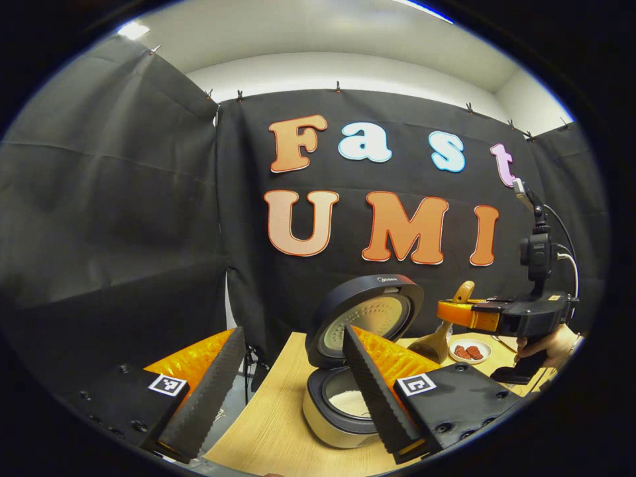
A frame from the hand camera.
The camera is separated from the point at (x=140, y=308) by 42.4 centimetres.
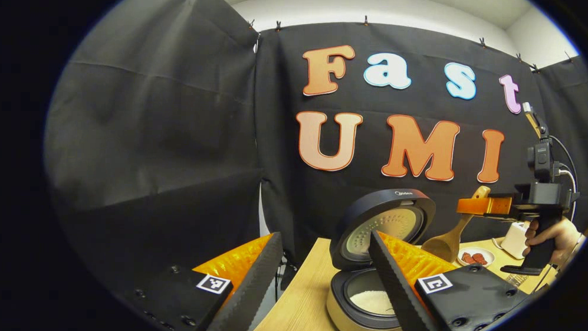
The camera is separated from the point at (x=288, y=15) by 85.6 centimetres.
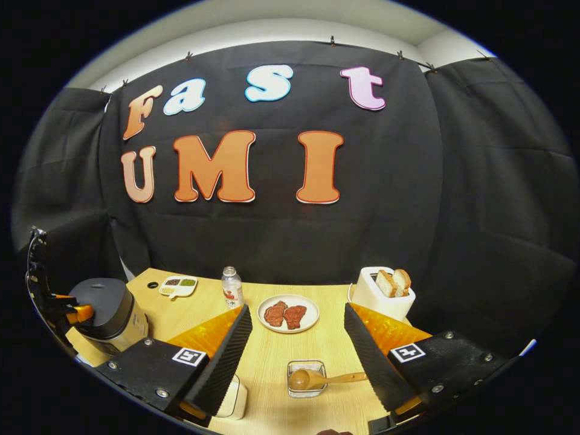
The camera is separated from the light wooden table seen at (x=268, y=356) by 36.4 centimetres.
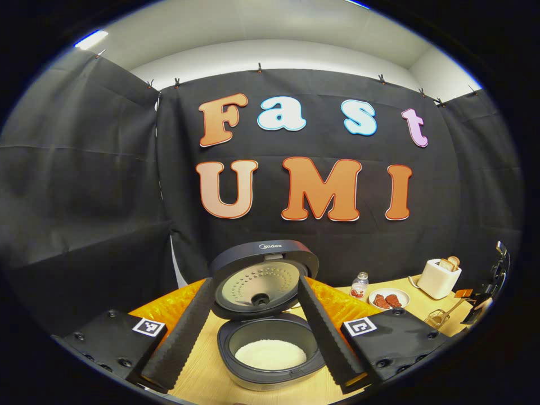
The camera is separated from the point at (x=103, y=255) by 42.6 centimetres.
